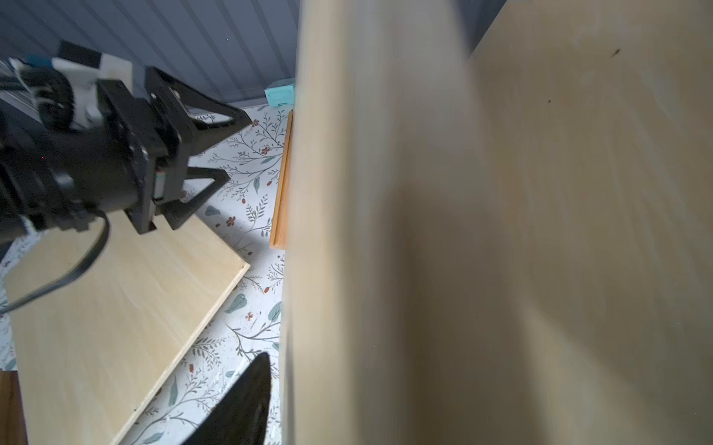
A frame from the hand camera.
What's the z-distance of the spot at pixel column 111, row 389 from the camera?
I'd estimate 27.8 cm.
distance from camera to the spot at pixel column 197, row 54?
Looks like 46.4 cm.
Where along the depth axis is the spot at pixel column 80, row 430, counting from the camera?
26.9 cm from the camera.
